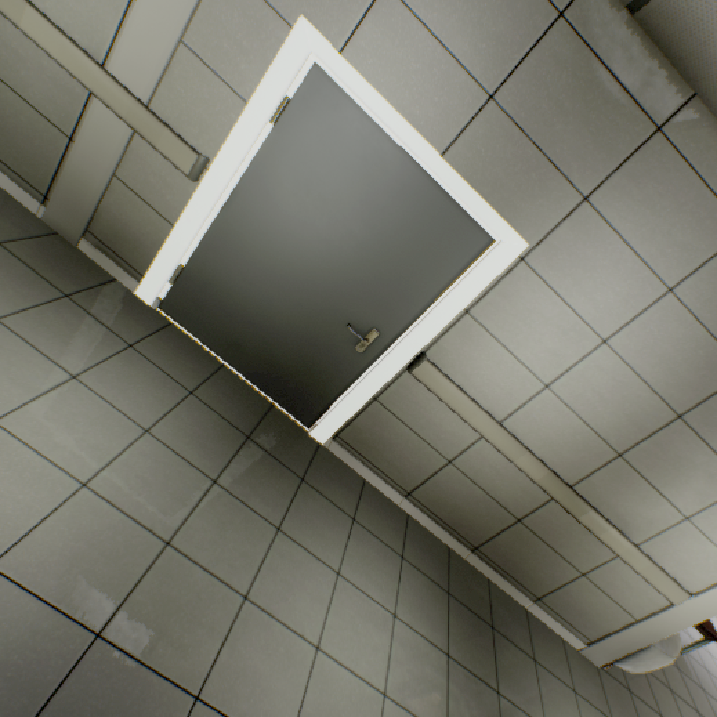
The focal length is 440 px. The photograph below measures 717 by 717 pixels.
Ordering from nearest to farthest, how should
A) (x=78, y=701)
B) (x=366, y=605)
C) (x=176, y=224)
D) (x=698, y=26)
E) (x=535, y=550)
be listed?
(x=78, y=701)
(x=698, y=26)
(x=366, y=605)
(x=176, y=224)
(x=535, y=550)

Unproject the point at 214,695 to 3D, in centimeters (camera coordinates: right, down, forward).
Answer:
(-63, 150, 195)

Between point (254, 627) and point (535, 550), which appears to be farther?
point (535, 550)

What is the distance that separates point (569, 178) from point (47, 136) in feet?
11.3

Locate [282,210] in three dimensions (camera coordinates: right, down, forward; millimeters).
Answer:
(-499, -980, 3016)

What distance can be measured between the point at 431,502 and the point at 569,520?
1.14 meters

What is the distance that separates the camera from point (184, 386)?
3.14 meters

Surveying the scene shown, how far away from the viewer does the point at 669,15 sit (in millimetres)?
2023

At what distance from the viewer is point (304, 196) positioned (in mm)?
2953

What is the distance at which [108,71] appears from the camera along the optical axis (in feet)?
9.48

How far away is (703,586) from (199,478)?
4.15 m

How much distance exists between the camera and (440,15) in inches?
96.8

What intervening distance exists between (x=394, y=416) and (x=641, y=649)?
10.8ft

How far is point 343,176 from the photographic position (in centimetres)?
286

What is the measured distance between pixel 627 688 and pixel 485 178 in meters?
5.00

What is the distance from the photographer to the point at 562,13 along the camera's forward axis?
235 centimetres

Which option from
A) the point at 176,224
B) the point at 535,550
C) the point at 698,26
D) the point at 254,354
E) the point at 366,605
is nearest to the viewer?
the point at 698,26

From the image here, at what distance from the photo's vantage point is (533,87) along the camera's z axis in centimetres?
249

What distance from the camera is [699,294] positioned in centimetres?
272

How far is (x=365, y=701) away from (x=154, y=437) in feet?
6.29

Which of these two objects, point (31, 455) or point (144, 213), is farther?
point (144, 213)

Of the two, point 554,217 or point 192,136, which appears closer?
point 554,217

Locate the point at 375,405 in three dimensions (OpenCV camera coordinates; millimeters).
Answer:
(139, 378, 3478)
